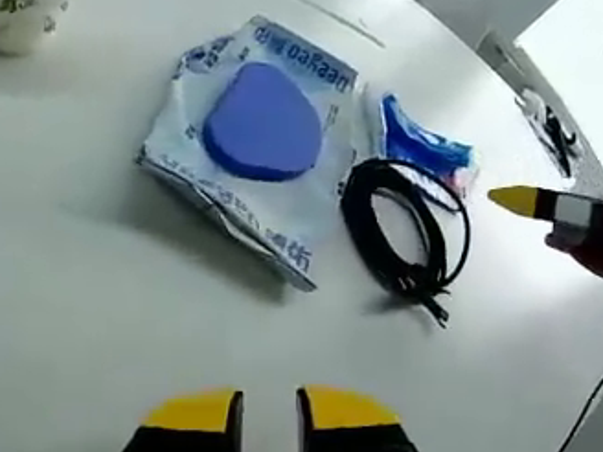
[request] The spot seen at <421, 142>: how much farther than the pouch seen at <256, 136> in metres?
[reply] About 0.118 m further away.
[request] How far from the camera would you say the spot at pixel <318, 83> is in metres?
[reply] 0.297 m.
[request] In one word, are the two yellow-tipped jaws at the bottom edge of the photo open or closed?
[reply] Open
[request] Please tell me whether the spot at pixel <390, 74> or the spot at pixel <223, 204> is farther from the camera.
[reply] I think the spot at pixel <390, 74>.
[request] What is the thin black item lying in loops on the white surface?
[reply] A cable or cord
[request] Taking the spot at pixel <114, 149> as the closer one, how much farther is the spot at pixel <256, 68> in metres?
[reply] The gap is 0.085 m.
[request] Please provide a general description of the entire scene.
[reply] Several items lie on a white surface, viewed from above a gripper with yellow-tipped jaws. A smooth blue-violet object with a rounded triangular shape rests on a white packet with blue lettering, beside a black bundle and a smaller blue packet. A partly visible object with a yellow tip extends in from the right.
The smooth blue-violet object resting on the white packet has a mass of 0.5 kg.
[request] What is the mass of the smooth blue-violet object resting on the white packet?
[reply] 0.5 kg
